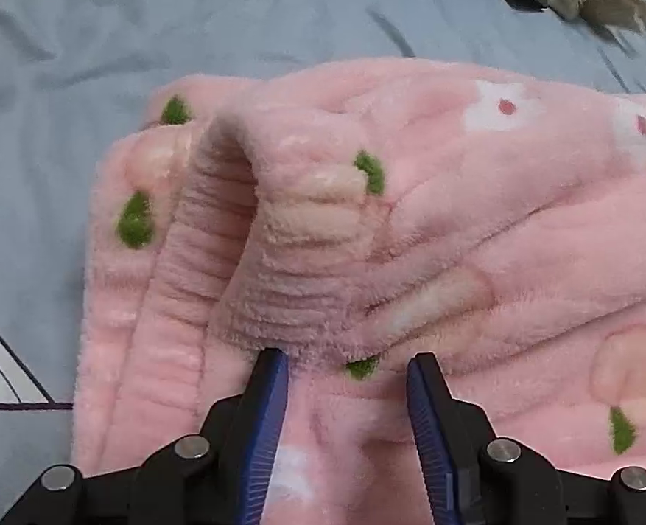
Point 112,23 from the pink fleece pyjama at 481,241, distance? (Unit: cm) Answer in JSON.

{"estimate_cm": 21.6}

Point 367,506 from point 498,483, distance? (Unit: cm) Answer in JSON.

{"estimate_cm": 4.7}

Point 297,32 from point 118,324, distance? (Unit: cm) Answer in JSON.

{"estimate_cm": 18.4}

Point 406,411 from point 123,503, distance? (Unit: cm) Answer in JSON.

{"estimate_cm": 7.3}

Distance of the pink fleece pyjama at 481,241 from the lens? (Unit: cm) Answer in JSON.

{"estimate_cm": 11.3}

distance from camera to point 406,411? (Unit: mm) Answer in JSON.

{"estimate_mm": 112}

